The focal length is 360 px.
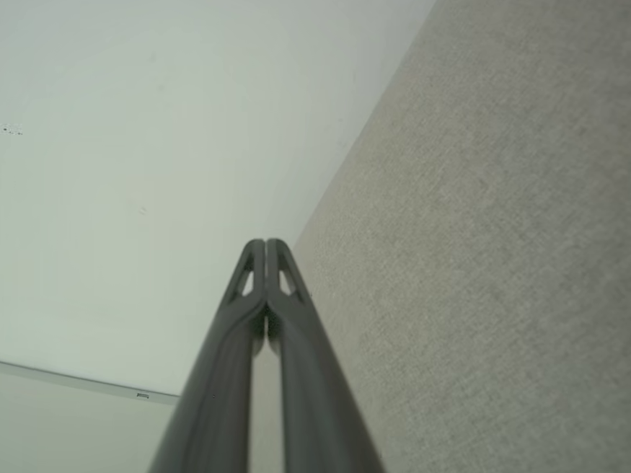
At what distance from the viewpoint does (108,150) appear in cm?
59.7

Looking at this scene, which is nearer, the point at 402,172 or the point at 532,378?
the point at 532,378

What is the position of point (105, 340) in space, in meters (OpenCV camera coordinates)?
(-0.575, 0.288, 0.896)

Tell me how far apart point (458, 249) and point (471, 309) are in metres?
0.036

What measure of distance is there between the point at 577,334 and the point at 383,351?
4.60 inches

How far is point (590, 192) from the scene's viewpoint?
0.159m

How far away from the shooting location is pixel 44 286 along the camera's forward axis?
0.764 m

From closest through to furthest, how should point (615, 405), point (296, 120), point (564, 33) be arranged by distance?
point (615, 405) → point (564, 33) → point (296, 120)

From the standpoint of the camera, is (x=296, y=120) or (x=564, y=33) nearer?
(x=564, y=33)

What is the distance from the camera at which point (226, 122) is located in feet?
1.940

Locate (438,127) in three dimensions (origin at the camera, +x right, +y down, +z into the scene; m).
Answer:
(0.086, -0.078, 0.263)

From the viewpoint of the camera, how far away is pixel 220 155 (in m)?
0.625

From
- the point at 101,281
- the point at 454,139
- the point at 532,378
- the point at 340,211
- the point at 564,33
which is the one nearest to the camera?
the point at 532,378

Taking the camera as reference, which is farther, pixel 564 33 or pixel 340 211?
pixel 340 211

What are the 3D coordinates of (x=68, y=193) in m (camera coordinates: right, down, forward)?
(-0.493, -0.086, 0.637)

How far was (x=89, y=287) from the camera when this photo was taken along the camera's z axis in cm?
78.2

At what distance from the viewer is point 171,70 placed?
1.745 feet

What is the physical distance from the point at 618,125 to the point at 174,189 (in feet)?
2.106

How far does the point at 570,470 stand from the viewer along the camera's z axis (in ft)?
0.456

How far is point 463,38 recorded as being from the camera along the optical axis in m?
0.268

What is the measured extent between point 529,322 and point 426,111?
0.579 feet

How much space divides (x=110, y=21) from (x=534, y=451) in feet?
2.173

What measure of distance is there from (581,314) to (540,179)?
64mm
